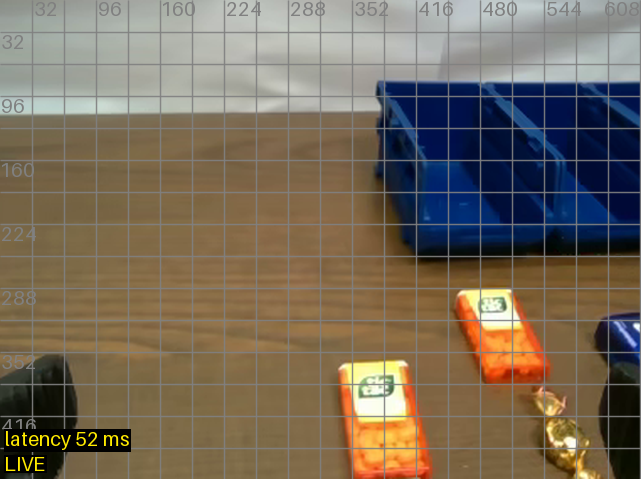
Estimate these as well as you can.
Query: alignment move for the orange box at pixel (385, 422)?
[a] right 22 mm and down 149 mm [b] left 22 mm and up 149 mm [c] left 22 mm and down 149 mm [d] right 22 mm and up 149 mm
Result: a
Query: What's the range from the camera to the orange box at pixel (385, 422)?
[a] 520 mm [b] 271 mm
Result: b
